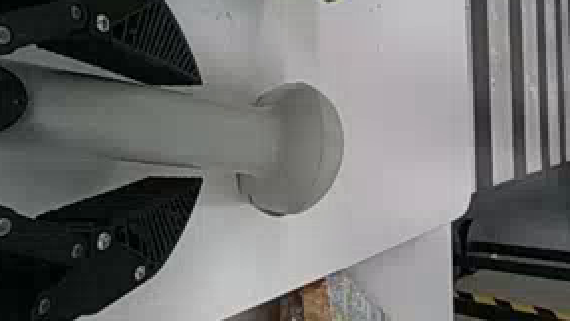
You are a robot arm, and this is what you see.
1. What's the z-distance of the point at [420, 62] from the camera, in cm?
42.7 centimeters.
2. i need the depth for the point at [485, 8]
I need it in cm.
Around 273.2 centimeters.
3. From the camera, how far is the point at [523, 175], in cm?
Roughly 342.1 centimeters from the viewpoint.
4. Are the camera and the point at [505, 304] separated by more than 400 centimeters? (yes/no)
No.
